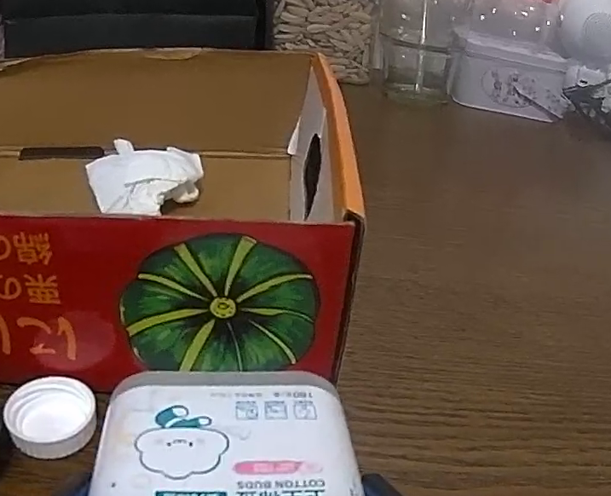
the crumpled tissue at pixel (x=143, y=177) depth value ... 12.4 inches.
the surface at (x=357, y=415) or the surface at (x=291, y=156) farther away ... The surface at (x=291, y=156).
the white cap at pixel (x=49, y=416) depth estimate ... 7.2 inches.
the surface at (x=401, y=197) or the surface at (x=545, y=423) in front ... The surface at (x=545, y=423).
the surface at (x=174, y=56)-to-surface at (x=192, y=30) depth gap ... 7.7 inches.
sensor-to-surface at (x=83, y=306) distance ... 7.4 inches.
3D distance between the surface at (x=401, y=197) and the crumpled tissue at pixel (x=143, y=177) ... 5.9 inches.
point-to-point distance the white cap at pixel (x=49, y=416)–the surface at (x=192, y=30) ... 18.2 inches.
